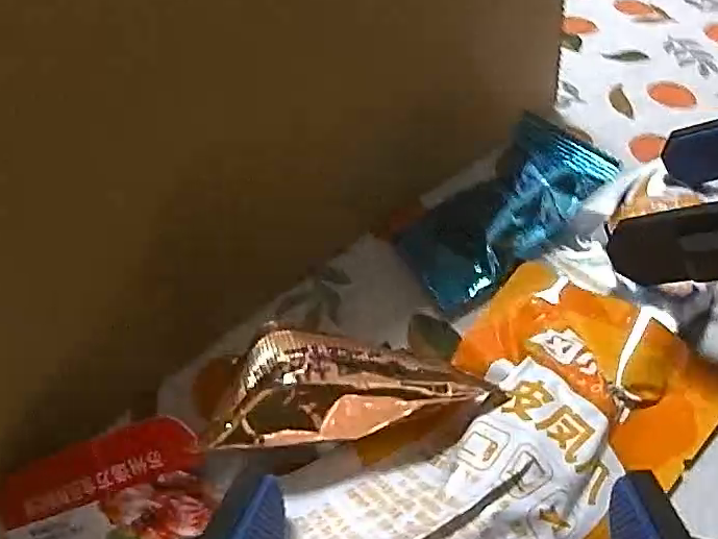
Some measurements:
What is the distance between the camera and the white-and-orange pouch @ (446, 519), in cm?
roughly 12.3 centimeters
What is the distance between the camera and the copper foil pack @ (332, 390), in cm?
roughly 13.1 centimeters
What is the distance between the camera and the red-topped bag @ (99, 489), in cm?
roughly 13.0 centimeters
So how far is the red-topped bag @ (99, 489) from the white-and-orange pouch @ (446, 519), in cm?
roughly 8.2 centimeters
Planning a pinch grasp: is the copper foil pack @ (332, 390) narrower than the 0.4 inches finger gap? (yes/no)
no
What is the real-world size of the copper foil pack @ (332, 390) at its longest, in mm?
roughly 56 millimeters
